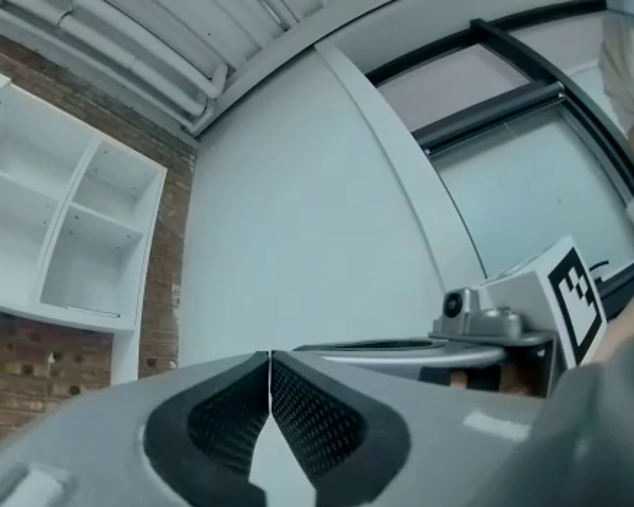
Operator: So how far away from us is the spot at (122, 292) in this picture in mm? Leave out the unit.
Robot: 572
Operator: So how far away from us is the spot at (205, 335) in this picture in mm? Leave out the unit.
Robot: 802
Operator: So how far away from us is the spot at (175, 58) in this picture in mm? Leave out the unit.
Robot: 740
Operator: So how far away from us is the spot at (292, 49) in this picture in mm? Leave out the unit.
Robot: 1050
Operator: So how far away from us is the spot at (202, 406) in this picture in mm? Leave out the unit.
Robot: 55
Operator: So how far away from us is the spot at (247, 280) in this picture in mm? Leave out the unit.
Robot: 787
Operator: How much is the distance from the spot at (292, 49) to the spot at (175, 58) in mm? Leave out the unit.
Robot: 710
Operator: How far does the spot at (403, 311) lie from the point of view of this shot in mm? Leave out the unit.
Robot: 534
